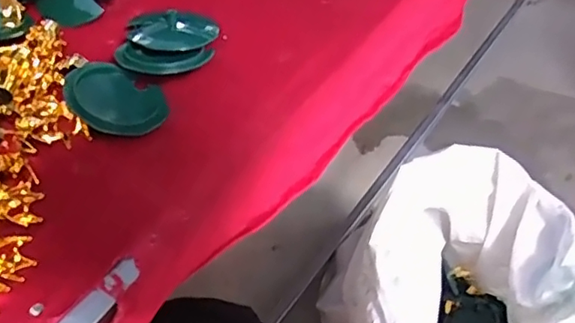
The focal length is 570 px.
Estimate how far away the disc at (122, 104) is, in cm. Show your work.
Opposite edges: (66, 76), (162, 124)
Real size ≈ 8.0 cm
Apparent size = √((162 − 66)² + (124 − 76)²) = 107 px
Depth = focal length × real size ÷ apparent size = 570 × 8.0 ÷ 107 = 42.6 cm
